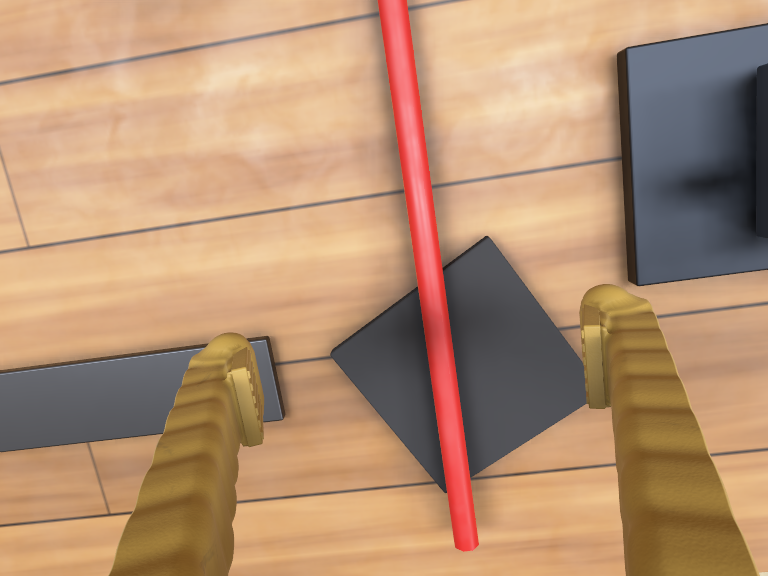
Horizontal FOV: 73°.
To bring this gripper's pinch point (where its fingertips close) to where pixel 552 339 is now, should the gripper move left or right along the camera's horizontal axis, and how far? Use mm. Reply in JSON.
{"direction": "right", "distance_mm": 111}

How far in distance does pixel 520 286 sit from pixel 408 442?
0.496ft

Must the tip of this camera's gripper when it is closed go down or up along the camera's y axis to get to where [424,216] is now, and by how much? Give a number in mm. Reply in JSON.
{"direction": "up", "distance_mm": 77}

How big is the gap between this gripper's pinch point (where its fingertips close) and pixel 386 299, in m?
0.168

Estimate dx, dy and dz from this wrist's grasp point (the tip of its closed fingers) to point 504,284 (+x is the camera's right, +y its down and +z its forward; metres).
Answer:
(0.074, -0.031, 0.146)

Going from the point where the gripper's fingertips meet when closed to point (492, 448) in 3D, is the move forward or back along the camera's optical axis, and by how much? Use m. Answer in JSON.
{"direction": "forward", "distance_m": 0.176}

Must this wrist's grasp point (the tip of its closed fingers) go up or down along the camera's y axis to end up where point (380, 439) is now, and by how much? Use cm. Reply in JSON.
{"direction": "down", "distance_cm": 9.6}

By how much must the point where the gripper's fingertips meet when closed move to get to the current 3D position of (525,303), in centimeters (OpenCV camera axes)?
(9.0, -1.7, 14.8)

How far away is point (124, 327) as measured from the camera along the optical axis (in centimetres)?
41.5

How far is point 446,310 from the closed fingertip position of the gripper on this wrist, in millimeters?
141

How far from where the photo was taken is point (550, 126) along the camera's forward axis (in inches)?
14.27

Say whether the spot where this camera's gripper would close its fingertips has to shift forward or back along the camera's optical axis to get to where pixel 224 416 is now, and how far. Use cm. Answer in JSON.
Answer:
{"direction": "back", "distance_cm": 6.4}

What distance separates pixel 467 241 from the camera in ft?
1.260

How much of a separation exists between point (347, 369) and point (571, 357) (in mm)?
169

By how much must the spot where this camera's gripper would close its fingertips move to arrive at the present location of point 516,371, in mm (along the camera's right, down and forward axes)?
(86, 35, 160)

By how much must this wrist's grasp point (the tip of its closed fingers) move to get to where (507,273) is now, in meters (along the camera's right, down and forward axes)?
(0.075, -0.039, 0.144)

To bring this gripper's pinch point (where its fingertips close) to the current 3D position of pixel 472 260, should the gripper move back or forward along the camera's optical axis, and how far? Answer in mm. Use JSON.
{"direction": "forward", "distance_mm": 143}

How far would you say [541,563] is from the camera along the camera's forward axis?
442mm

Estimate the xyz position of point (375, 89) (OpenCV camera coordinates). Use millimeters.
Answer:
(-6, -140, 364)

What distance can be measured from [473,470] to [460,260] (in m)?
0.170
